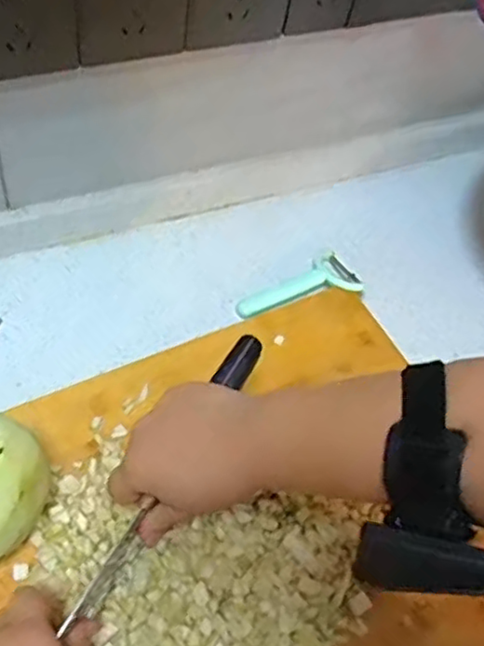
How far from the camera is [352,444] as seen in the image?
367 millimetres

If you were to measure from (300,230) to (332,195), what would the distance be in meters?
0.076

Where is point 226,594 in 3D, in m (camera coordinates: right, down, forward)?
(-0.011, 0.192, 0.458)

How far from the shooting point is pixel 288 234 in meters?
0.722

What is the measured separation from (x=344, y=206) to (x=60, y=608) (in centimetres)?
51.9

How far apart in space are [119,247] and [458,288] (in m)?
0.348

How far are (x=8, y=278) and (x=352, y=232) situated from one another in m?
0.358

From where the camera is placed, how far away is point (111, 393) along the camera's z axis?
0.562 m

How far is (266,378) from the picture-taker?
59.7cm

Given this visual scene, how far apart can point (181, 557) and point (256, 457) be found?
124mm

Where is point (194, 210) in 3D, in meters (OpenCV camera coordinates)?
(-0.051, -0.116, 0.719)

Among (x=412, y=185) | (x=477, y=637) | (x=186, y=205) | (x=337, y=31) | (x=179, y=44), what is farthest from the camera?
(x=412, y=185)

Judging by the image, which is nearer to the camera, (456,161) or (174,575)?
(174,575)

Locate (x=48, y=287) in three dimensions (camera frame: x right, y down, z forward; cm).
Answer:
(-18.6, -3.3, 64.0)

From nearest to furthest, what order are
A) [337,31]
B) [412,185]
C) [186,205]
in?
[337,31]
[186,205]
[412,185]

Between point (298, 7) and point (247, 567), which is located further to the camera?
point (298, 7)

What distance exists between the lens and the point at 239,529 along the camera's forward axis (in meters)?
0.475

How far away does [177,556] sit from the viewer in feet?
1.485

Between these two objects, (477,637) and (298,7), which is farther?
(298,7)

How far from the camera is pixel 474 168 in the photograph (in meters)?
0.833

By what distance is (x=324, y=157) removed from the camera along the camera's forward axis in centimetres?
75.6

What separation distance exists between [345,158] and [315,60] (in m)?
0.149

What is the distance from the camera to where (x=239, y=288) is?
0.670 m
